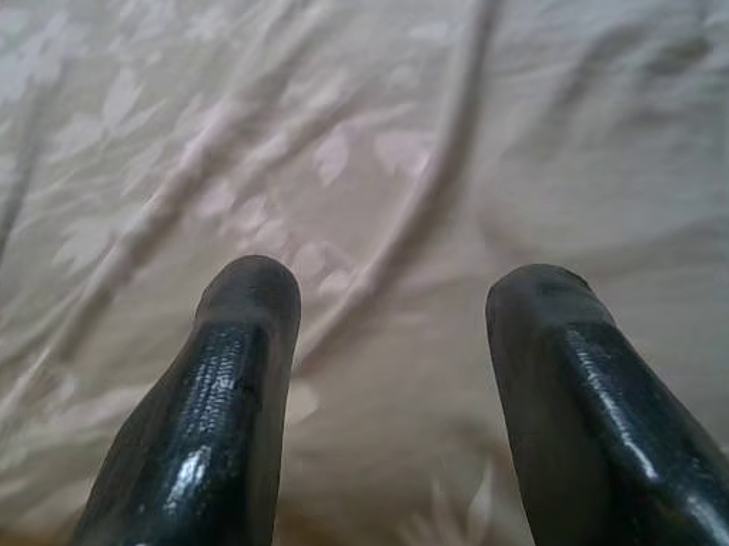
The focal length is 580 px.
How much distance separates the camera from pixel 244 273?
0.307 ft

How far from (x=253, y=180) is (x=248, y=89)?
0.227ft

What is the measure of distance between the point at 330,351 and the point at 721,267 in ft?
0.648

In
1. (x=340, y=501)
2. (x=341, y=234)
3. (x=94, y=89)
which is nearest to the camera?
(x=340, y=501)

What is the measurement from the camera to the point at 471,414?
271 mm

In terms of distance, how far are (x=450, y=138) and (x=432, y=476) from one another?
18.2 cm

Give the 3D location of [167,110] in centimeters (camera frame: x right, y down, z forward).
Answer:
(-12.6, -10.4, 36.0)

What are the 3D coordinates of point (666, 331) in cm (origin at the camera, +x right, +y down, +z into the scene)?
(14.3, 2.8, 27.5)

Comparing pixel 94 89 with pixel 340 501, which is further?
pixel 94 89

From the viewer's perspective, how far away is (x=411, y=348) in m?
0.284

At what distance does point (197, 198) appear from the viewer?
0.330 meters

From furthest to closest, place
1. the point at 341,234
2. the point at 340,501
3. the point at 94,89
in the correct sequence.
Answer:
1. the point at 94,89
2. the point at 341,234
3. the point at 340,501

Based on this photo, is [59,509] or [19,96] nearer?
[59,509]

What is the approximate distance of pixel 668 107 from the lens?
0.324 metres

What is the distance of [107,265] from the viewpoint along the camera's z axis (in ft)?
1.038

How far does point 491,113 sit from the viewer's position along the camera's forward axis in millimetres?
333

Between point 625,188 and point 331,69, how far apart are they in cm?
18.8

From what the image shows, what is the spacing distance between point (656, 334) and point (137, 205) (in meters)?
0.286

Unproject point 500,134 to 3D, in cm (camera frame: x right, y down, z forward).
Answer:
(7.7, -7.9, 32.7)

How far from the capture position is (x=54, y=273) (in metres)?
0.319

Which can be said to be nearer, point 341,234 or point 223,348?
point 223,348

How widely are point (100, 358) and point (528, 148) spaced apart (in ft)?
0.844

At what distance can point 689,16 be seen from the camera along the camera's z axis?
1.144ft
